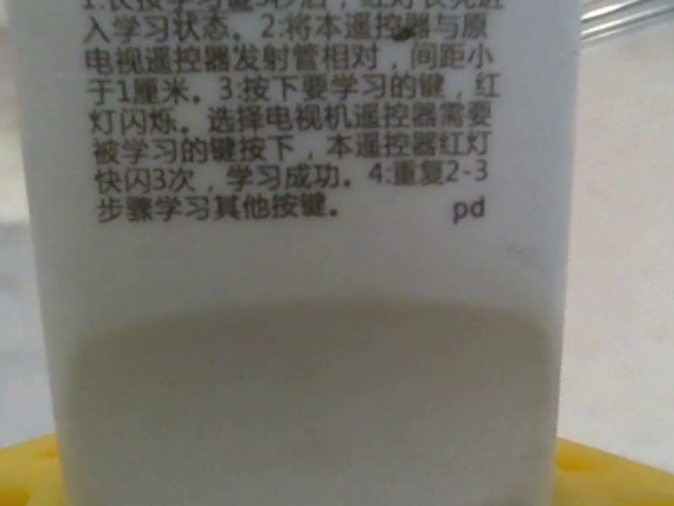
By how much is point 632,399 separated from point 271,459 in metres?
0.708

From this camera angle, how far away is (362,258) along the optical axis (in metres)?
0.054

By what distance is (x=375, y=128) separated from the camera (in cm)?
5.3

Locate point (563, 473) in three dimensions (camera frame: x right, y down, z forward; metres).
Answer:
(0.026, 0.026, 0.077)

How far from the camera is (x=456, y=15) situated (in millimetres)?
53

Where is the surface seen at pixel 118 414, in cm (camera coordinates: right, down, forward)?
(-1.9, 1.4, 5.5)

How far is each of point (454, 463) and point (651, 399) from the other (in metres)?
0.697

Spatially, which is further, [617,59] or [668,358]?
[617,59]

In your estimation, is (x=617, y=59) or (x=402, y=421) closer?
(x=402, y=421)

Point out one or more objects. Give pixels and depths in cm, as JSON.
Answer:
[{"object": "smooth paler panel", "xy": [301, 427], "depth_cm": 5.5}]

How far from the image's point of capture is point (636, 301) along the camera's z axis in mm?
688

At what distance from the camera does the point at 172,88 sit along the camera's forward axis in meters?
0.051

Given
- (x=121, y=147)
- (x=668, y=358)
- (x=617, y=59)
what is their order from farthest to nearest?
(x=617, y=59)
(x=668, y=358)
(x=121, y=147)

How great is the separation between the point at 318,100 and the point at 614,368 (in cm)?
71.2

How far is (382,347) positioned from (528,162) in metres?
0.020

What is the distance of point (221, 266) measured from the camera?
53 mm

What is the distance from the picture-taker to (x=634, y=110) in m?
0.711

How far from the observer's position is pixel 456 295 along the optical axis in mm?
56
